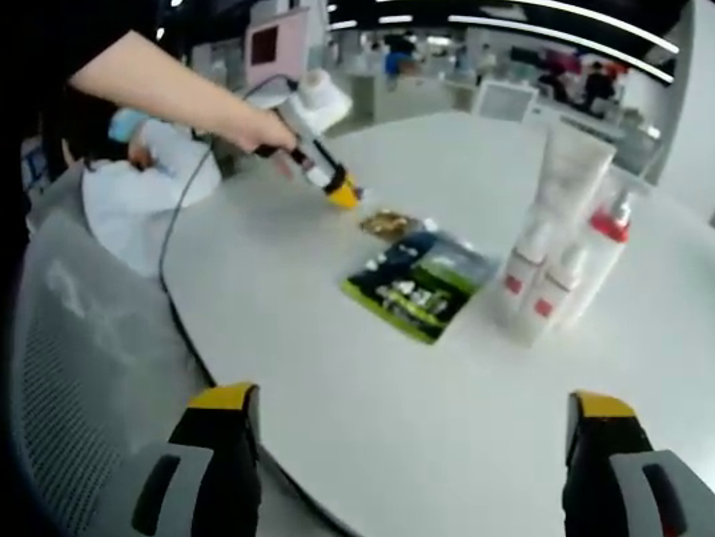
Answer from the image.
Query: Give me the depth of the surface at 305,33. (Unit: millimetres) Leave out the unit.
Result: 503
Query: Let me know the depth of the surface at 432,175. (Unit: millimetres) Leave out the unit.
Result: 498
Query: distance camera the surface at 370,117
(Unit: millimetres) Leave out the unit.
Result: 2925
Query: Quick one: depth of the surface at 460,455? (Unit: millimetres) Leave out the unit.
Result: 163
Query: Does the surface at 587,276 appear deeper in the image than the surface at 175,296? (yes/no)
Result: No
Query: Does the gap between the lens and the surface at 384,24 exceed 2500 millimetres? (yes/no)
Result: Yes
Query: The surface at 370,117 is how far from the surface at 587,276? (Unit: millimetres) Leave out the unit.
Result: 3248
